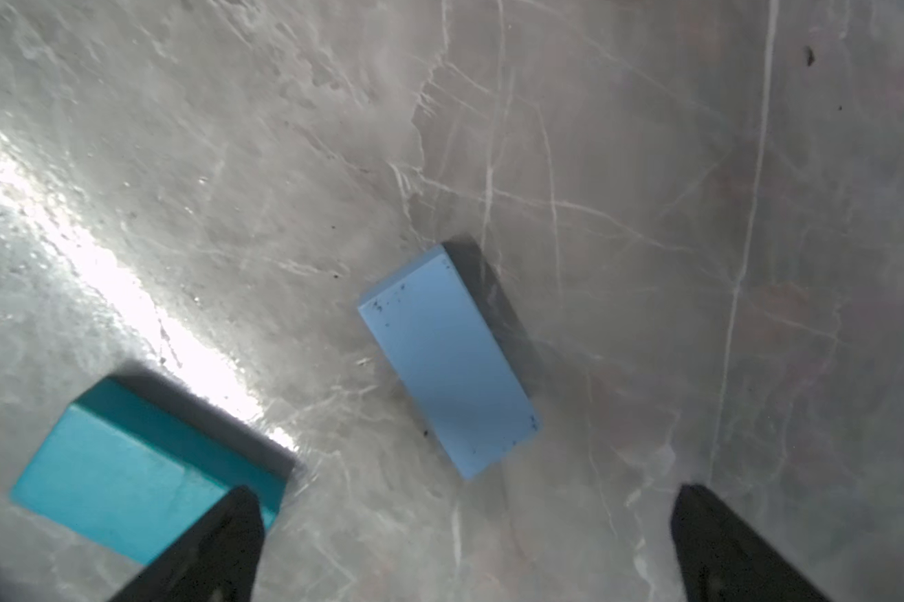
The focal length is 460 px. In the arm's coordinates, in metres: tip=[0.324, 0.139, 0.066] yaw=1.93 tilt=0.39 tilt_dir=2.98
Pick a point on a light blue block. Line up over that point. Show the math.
Light blue block: at (427, 326)
Spot straight below the gripper: (428, 420)
Offset right in the picture ≈ -0.001 m
Offset up in the picture ≈ 0.027 m
Picture right, in the arm's axes = (cos(yaw), sin(yaw)) = (cos(1.93), sin(1.93)) = (-0.352, 0.936)
Picture up, in the arm's axes = (-sin(yaw), cos(yaw)) = (-0.936, -0.352)
Move = offset right * picture right + offset up * picture up = -0.001 * (-0.352, 0.936) + 0.027 * (-0.936, -0.352) = (-0.025, -0.010) m
Goal = tip + move = (0.324, 0.139) + (-0.025, -0.010) = (0.299, 0.129) m
Distance to move = sqrt((-0.025)^2 + (-0.010)^2) = 0.027 m
Lined up to begin with (within 0.02 m)? 0.027 >= 0.02, so no
